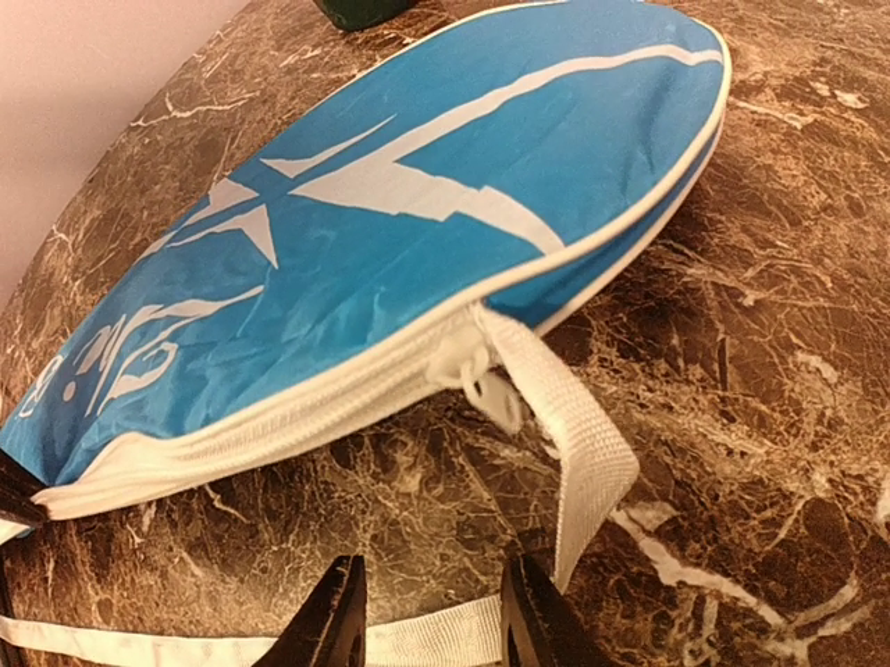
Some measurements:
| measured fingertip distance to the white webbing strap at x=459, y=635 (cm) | 5 |
